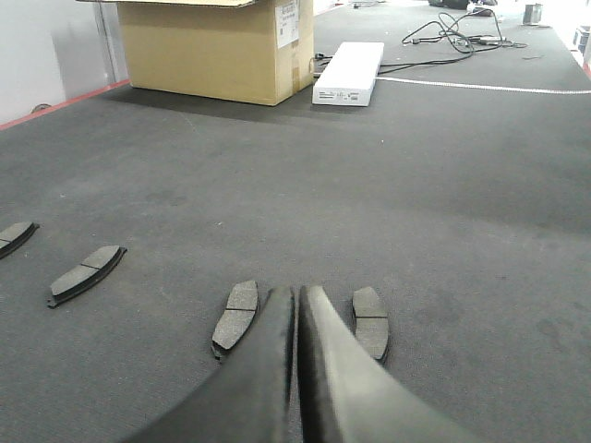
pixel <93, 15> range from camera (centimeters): 129.6
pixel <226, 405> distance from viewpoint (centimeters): 7.2
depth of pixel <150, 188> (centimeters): 76.1
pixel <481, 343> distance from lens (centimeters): 45.6
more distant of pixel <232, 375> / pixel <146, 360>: pixel <146, 360>
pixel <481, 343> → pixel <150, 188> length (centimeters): 55.0
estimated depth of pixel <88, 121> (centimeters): 107.0
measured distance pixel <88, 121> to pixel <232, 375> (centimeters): 111.7
